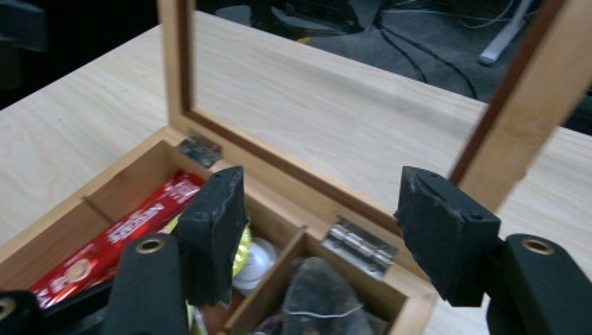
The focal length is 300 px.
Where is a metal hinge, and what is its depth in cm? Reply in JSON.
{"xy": [365, 250], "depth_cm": 17.5}
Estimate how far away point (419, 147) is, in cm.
31.6
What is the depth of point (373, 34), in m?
1.620
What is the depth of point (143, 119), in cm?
37.0
